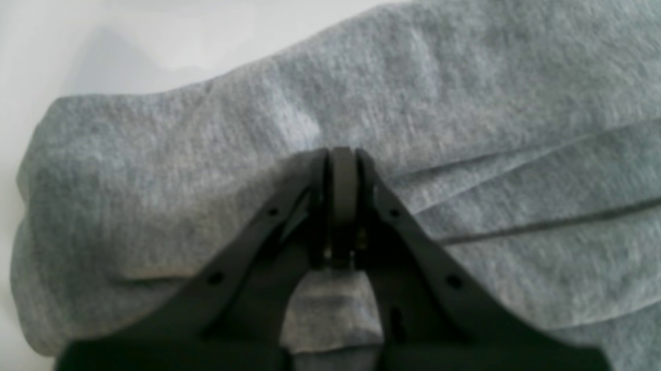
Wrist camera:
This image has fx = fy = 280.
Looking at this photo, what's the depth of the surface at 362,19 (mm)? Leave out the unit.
134

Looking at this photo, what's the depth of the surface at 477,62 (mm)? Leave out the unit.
125

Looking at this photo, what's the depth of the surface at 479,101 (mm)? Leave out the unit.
121

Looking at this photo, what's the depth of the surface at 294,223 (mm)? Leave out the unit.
84

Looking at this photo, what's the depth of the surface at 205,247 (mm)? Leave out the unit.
118

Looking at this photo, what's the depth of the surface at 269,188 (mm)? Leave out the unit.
119

